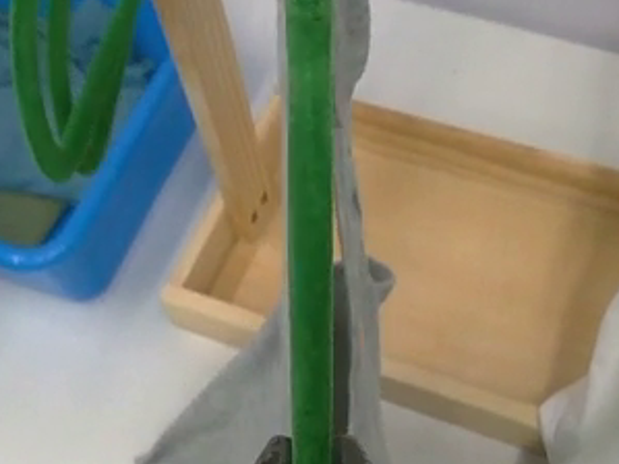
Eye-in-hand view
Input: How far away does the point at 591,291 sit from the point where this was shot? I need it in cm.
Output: Its depth is about 65.9 cm.
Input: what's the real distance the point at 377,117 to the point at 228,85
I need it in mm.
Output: Just about 180 mm.
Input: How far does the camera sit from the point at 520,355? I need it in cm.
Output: Roughly 63.5 cm.
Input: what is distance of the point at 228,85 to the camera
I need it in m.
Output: Its depth is about 0.588 m.
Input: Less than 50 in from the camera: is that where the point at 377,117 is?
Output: Yep.
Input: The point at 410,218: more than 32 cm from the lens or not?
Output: Yep.
